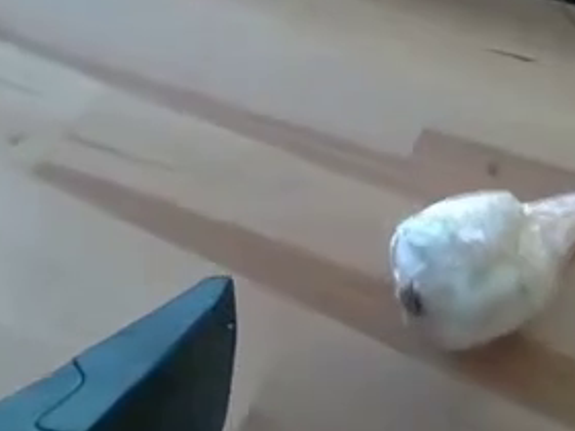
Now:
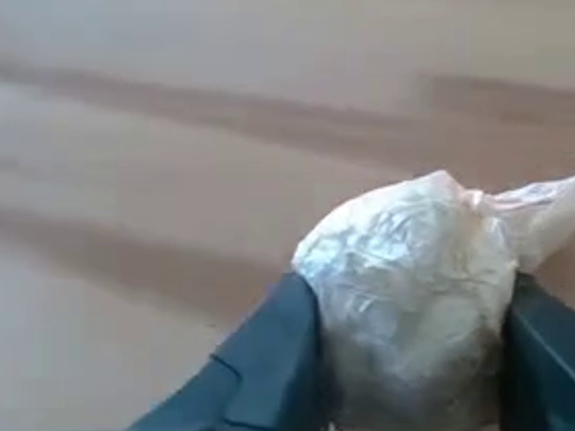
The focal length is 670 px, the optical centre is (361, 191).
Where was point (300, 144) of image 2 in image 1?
[322, 162]
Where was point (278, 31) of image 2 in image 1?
[314, 75]
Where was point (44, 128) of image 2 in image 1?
[129, 120]
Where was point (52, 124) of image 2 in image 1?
[135, 118]
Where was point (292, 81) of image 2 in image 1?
[321, 114]
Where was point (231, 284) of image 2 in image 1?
[263, 254]
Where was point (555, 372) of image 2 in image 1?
on the gripper
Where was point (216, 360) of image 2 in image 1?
on the gripper
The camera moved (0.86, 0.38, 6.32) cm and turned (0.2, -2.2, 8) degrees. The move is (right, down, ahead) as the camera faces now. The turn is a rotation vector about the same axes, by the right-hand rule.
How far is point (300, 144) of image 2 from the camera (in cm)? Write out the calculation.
Same point in image 1: (322, 162)
Lens distortion: small
With the camera's turn undone = (322, 162) rotated by (-0.2, 2.2, -8) degrees = (344, 168)
Parallax in x = 344 − 300 = 44 px
Pixels from centre = 344 − 361 = -17 px
Depth = (focal length × move right − pixels from centre × move ahead) / parallax = (670 × 0.86 − (-17) × 6.32) / 44 = (576.2 − (-107.44)) / 44 = 683.64 / 44 = 15.5 cm
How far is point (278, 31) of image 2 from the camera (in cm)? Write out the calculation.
Same point in image 1: (314, 75)
Lens distortion: small
With the camera's turn undone = (314, 75) rotated by (-0.2, 2.2, -8) degrees = (324, 84)
Parallax in y = 84 − 31 = 53 px
Pixels from centre = 84 − 191 = -107 px
Depth = (focal length × move down − pixels from centre × move ahead) / parallax = (670 × 0.38 − (-107) × 6.32) / 53 = (254.6 − (-676.24)) / 53 = 930.84 / 53 = 17.6 cm
